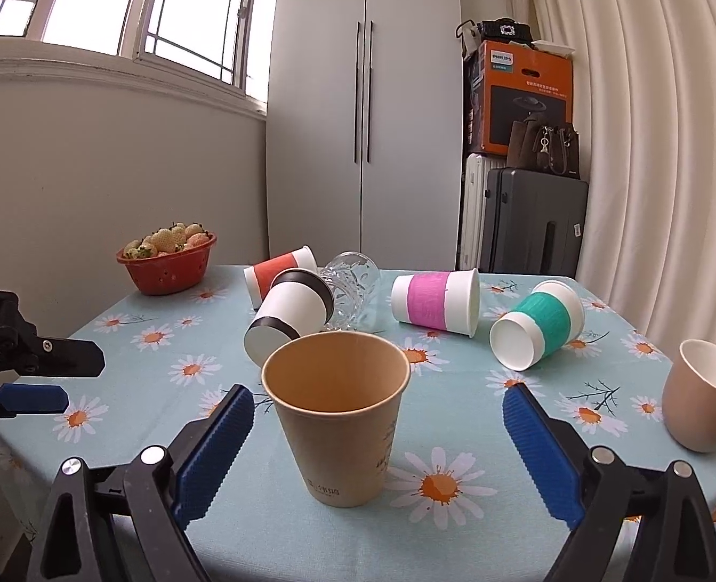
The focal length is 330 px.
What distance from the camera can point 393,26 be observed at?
126.4cm

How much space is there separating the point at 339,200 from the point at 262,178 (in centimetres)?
45.1

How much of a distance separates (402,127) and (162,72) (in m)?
1.133

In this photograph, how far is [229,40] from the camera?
3.616ft

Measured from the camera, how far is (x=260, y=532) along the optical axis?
14.1cm

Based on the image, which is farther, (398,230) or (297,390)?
(398,230)

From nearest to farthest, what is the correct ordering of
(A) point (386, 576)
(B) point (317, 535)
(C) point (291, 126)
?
(A) point (386, 576), (B) point (317, 535), (C) point (291, 126)

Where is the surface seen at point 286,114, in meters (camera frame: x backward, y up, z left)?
(-1.493, 0.909, 0.378)

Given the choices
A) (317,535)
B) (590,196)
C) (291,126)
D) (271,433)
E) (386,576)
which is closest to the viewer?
(386,576)

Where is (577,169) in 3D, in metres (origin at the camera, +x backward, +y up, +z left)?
(-1.035, 0.501, -0.873)

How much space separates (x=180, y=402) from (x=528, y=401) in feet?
0.876

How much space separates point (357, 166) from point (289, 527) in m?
1.610

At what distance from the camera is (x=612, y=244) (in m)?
0.914

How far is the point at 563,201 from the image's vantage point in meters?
1.032

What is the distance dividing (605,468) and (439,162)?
1651 mm

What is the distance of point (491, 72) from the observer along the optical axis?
108.0 centimetres

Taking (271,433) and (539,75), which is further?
(539,75)

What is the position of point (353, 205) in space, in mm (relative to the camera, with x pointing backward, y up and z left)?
(-1642, 435, 27)

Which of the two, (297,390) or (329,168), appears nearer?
(297,390)

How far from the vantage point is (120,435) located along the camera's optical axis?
0.194 meters

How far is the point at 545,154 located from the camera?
40.05 inches

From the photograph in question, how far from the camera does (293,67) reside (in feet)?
4.569

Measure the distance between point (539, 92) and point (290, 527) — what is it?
5.226 feet
